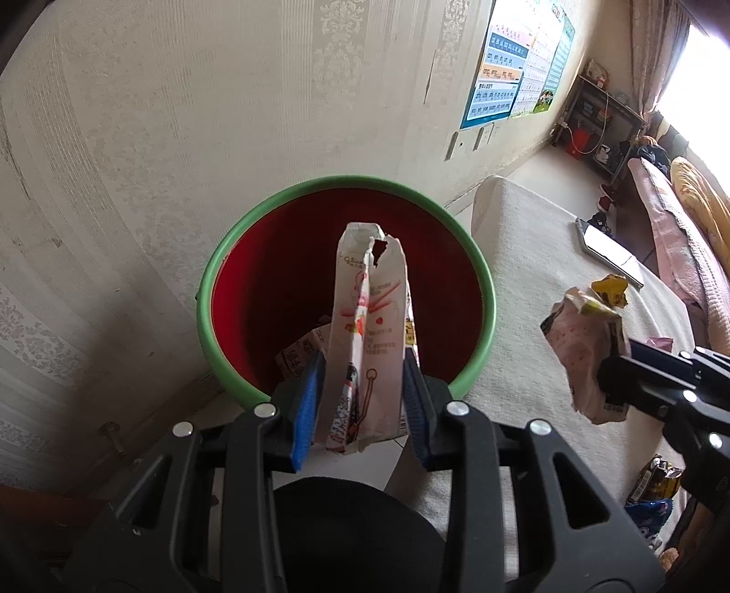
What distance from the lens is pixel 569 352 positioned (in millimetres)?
102

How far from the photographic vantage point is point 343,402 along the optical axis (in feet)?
0.327

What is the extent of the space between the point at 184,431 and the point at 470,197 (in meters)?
1.146

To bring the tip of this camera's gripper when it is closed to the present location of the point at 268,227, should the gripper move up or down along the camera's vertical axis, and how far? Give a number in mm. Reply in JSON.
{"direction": "up", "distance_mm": 96}

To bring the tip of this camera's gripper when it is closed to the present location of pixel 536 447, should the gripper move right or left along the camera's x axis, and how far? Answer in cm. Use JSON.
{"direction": "right", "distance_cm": 4.8}

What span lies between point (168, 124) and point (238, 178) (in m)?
0.122

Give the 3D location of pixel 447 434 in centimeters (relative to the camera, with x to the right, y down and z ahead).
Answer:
(2.5, 4.3, 7.1)

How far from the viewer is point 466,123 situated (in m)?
0.617

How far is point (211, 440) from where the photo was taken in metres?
0.067

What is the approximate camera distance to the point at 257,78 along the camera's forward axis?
8.77 inches

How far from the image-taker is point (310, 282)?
0.372 meters

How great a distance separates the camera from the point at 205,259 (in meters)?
0.346

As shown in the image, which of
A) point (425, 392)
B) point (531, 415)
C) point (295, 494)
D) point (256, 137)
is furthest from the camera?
point (256, 137)

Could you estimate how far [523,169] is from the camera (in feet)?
4.460

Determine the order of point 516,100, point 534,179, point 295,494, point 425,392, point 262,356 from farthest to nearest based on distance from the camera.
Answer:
point 534,179 > point 516,100 > point 262,356 > point 295,494 > point 425,392

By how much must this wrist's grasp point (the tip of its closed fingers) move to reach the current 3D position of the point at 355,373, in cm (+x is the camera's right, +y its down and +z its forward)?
(-0.3, -0.1, -2.6)

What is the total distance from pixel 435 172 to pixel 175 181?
24.38 inches

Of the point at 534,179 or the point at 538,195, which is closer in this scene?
the point at 538,195

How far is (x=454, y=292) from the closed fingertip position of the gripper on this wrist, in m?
0.163

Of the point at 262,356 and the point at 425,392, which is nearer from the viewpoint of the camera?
the point at 425,392

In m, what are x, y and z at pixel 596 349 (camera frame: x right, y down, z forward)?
(0.104, 0.028, 0.091)

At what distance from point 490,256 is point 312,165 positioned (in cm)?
27.3

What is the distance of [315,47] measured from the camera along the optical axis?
0.235 m

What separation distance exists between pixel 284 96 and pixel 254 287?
0.225m

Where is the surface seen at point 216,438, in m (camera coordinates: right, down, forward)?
(-0.045, 0.047, 0.069)

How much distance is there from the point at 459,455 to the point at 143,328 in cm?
43.2

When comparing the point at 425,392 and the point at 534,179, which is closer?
the point at 425,392
